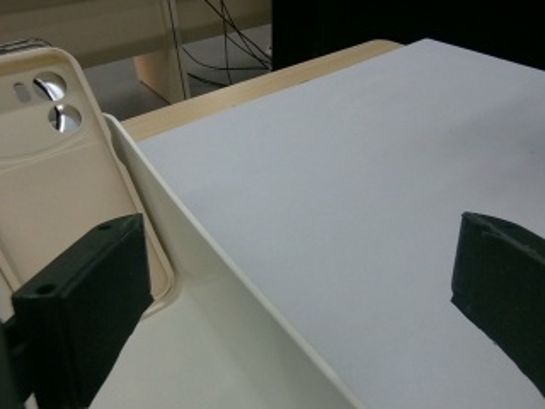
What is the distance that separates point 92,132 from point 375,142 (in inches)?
10.79

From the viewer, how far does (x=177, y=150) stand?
38.5 centimetres

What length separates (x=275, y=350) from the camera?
5.80 inches

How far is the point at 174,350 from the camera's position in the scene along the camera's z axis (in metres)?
0.219

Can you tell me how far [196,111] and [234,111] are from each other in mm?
73

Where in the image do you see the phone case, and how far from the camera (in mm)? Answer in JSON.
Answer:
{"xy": [40, 162], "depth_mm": 224}

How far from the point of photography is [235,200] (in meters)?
0.323

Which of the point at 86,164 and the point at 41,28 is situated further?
the point at 41,28

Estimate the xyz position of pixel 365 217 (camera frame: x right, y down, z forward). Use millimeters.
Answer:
(76, 11, 305)

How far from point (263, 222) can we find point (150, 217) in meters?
0.093

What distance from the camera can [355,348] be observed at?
21.8cm

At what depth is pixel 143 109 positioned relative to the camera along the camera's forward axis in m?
1.902

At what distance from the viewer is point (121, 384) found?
0.671 ft

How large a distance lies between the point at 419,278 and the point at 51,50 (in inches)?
10.92

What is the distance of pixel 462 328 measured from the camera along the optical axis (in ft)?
0.748

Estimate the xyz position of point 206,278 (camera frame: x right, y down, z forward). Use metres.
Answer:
(-0.033, 0.037, 0.187)

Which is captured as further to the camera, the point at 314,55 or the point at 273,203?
the point at 314,55

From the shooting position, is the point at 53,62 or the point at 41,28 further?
the point at 41,28
